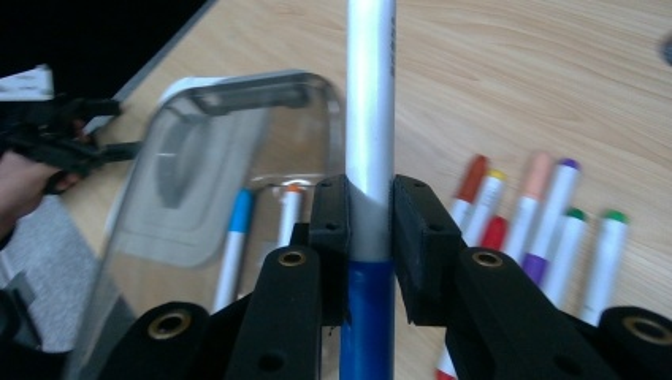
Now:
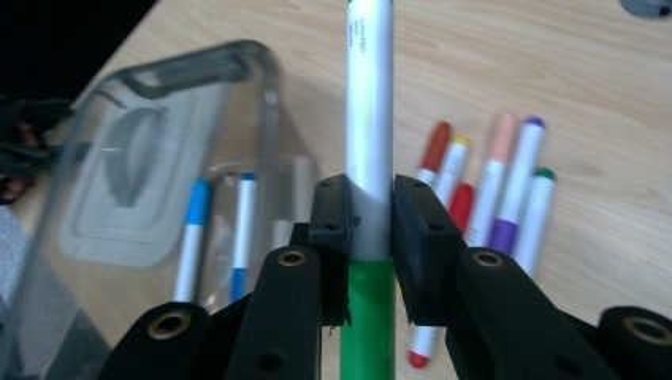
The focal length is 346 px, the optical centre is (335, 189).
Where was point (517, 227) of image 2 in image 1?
[547, 263]
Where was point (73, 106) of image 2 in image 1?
[122, 105]
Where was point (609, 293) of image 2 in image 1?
hidden
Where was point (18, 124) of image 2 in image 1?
[73, 121]
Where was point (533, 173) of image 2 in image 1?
[565, 212]
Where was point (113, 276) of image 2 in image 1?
[156, 272]
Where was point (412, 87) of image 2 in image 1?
[452, 118]
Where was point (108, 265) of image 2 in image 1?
[151, 261]
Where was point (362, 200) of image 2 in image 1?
moved
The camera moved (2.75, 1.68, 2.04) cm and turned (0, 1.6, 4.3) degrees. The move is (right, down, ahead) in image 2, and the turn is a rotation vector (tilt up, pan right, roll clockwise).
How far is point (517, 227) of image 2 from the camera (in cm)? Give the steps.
In image 1: (547, 263)
Lens distortion: small
Without the rotation = (547, 263) rotated by (0, -1.6, -4.3) degrees = (539, 246)
Parallax in x = 539 - 517 = 22 px
Pixels from centre = 539 - 335 = 204 px
Depth = (focal length × move right - pixels from centre × move ahead) / parallax = (346 × 2.75 - 204 × 2.04) / 22 = (951.5 - 416.16) / 22 = 535.34 / 22 = 24.3 cm
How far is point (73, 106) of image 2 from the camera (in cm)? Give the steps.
In image 1: (122, 105)
Lens distortion: small
Without the rotation = (122, 105) rotated by (0, -1.6, -4.3) degrees = (103, 120)
Parallax in x = 103 - 73 = 30 px
Pixels from centre = 103 - 335 = -232 px
Depth = (focal length × move right - pixels from centre × move ahead) / parallax = (346 × 2.75 - (-232) × 2.04) / 30 = (951.5 - (-473.28)) / 30 = 1424.78 / 30 = 47.5 cm
